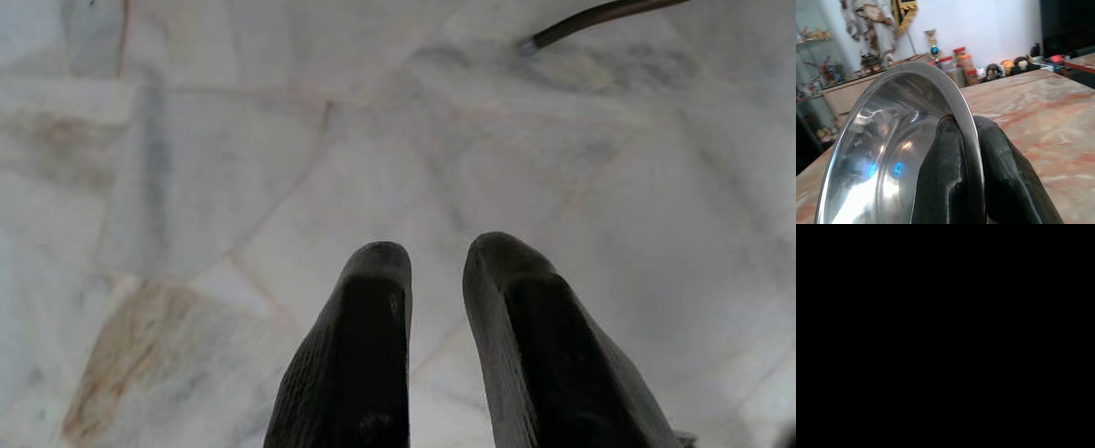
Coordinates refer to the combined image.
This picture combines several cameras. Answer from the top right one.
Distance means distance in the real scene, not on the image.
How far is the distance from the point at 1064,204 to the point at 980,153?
23.4cm

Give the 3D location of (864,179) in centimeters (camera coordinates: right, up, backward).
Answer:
(-7.4, -6.3, -17.0)

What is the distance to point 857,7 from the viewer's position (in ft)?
3.967

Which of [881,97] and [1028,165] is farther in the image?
[881,97]

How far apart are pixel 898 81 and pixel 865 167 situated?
0.092 meters

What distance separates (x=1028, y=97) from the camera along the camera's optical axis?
1.847 feet

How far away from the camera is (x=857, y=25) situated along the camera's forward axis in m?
1.280

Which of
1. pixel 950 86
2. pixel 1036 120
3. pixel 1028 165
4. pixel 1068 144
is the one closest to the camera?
pixel 1028 165

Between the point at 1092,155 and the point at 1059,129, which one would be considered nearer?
the point at 1092,155

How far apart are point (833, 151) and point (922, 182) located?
0.143m

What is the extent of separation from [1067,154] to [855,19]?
1.434m

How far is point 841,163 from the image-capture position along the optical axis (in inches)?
6.61

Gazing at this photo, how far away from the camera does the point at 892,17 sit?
1322 millimetres

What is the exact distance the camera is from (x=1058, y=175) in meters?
0.272

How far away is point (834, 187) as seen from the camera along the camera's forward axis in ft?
0.532

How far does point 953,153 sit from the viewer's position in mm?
63

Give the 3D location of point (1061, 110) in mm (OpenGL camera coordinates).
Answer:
(271, 0, -436)
